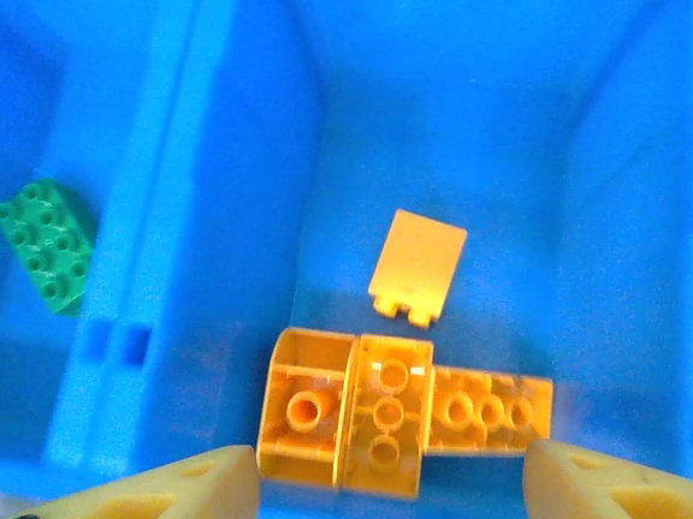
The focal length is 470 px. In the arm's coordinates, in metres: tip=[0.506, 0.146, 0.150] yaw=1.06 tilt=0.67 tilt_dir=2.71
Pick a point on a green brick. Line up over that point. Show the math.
Green brick: at (49, 248)
Where the gripper would land: (405, 432)
Offset right in the image ≈ -0.170 m
Offset up in the image ≈ 0.086 m
Image right, in the arm's axes = (cos(yaw), sin(yaw)) = (cos(1.06), sin(1.06)) = (0.489, 0.872)
Image up, in the arm's axes = (-sin(yaw), cos(yaw)) = (-0.872, 0.489)
Move = offset right · image right + offset up · image up = -0.170 · (0.489, 0.872) + 0.086 · (-0.872, 0.489) = (-0.158, -0.106) m
Target = tip + move = (0.506, 0.146) + (-0.158, -0.106) = (0.348, 0.040) m
Length of the move = √((-0.158)² + (-0.106)²) = 0.190 m
Lined up to begin with (within 0.02 m)? 0.190 ≥ 0.02, so no
